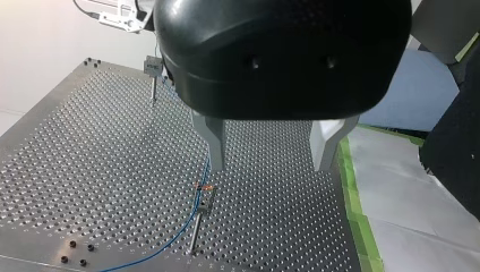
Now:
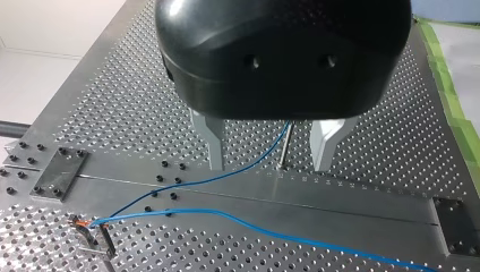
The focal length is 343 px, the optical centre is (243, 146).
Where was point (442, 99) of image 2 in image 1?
[344, 194]
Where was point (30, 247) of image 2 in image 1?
out of view
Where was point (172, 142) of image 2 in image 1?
[86, 221]
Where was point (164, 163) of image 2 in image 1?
[72, 244]
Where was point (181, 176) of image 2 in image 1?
[88, 258]
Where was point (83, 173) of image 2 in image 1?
out of view
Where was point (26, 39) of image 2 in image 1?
out of view
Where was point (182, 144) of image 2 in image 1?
[96, 223]
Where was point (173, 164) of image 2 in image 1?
[82, 245]
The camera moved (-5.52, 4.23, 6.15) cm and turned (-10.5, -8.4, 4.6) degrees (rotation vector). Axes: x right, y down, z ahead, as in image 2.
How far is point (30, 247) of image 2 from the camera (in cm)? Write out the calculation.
In image 1: out of view, so can't triangulate
Depth by eye: about 46.8 cm
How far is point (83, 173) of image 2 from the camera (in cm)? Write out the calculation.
In image 1: out of view, so can't triangulate
Depth by eye: about 55.4 cm
